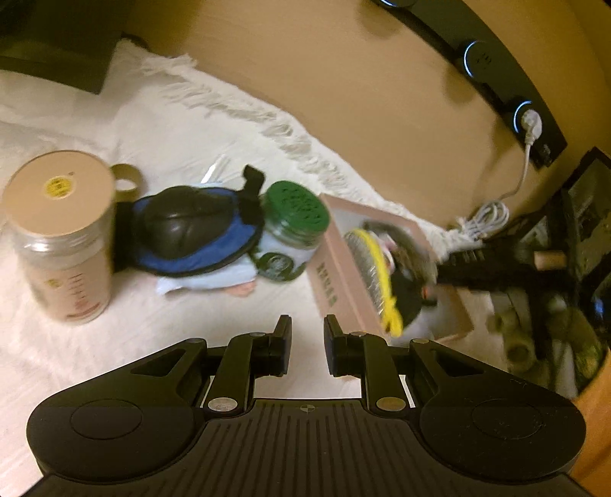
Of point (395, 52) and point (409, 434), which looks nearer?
point (409, 434)

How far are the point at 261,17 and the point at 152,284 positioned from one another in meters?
0.33

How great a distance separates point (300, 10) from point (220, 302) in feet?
1.13

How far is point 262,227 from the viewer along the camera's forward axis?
0.785 feet

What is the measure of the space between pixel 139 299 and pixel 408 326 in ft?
0.79

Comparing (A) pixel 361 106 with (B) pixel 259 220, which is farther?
(A) pixel 361 106

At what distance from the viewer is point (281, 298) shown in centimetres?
28.4

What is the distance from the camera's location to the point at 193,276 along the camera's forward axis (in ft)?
0.71

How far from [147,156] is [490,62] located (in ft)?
1.46

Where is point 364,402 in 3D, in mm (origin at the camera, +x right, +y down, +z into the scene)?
(14, 37, 64)

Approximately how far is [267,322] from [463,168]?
387 mm

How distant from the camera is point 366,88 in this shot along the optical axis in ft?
1.08

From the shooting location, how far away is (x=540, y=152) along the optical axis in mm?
355

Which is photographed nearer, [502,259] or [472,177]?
[502,259]

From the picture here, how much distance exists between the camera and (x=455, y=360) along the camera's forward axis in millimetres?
76

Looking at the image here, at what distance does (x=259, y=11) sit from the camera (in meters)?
0.25

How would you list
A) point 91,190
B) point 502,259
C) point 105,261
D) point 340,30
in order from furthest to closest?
point 340,30, point 502,259, point 105,261, point 91,190

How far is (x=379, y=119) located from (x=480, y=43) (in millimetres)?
189

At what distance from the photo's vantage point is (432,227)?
46.0 centimetres

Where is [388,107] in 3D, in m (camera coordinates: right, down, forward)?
(0.110, -0.200, 0.347)

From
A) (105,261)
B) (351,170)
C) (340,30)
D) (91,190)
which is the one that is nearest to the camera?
(91,190)

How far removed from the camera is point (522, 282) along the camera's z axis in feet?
0.67

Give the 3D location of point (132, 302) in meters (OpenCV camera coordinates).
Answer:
(-0.139, 0.039, 0.194)
